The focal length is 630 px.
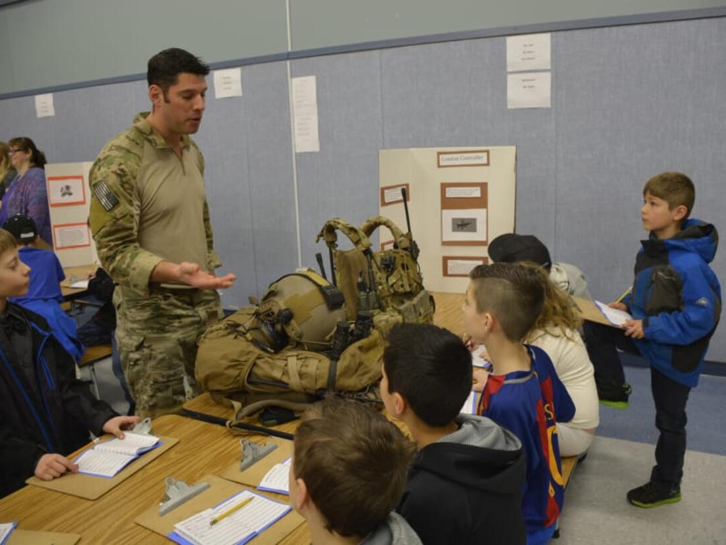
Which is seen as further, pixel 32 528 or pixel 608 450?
pixel 608 450

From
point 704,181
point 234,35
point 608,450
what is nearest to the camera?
point 608,450

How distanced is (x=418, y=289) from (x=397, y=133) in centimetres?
214

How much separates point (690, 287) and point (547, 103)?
6.55 feet

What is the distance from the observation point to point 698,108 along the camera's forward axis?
3.58 m

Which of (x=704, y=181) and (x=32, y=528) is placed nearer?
(x=32, y=528)

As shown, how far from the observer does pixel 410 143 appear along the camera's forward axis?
4480 mm

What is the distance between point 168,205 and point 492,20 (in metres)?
2.64

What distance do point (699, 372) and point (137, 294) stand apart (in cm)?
211

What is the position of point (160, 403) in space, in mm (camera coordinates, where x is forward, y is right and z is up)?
(2428, -774, -499)

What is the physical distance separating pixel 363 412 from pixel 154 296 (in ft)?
4.74

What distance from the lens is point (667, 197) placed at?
2418mm

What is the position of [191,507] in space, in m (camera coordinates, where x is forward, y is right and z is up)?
(1.46, -0.39, -0.54)

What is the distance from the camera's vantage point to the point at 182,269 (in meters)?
2.12

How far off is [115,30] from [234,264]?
2356 mm

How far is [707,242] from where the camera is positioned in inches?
93.0

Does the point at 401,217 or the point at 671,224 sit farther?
the point at 401,217

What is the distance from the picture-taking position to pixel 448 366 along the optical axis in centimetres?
139

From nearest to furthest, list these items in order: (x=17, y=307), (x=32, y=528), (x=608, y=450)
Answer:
(x=32, y=528) < (x=17, y=307) < (x=608, y=450)

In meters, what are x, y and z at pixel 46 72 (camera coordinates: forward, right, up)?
(6.24, -3.10, 1.95)

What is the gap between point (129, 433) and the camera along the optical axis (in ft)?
6.01

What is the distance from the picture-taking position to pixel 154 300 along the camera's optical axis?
2.38 m

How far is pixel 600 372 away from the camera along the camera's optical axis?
9.23 feet
